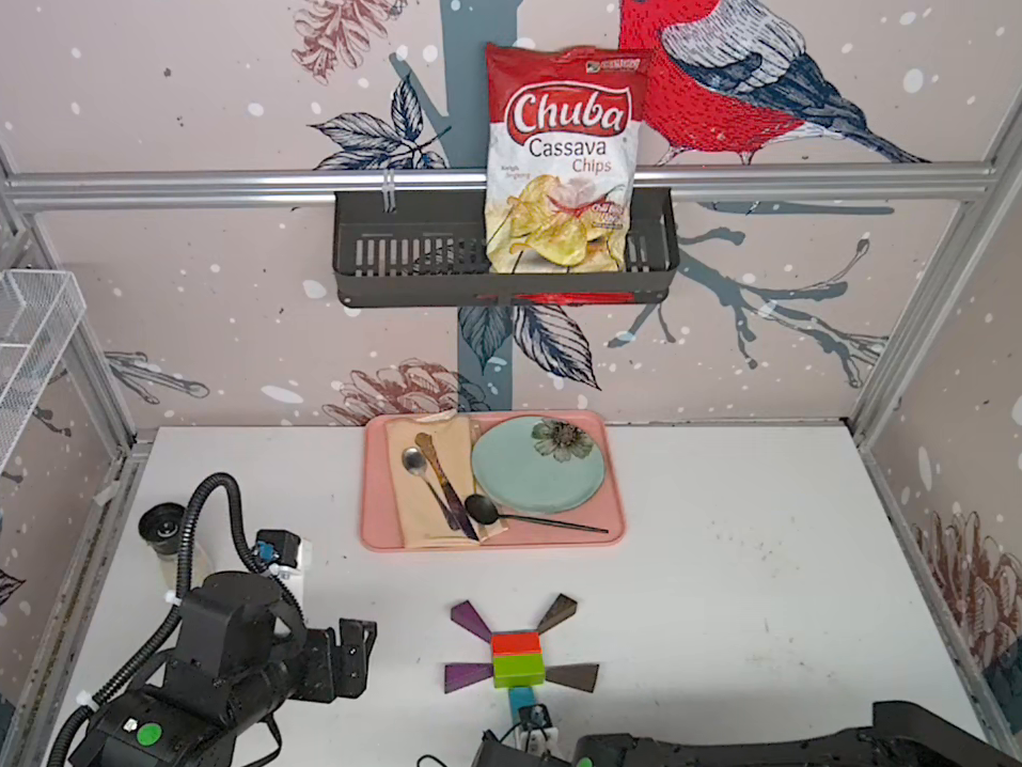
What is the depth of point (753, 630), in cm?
100.5
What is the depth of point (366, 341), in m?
1.158
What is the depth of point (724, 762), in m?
0.537
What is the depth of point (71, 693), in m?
0.959
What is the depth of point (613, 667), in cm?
96.6
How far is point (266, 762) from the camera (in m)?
0.631
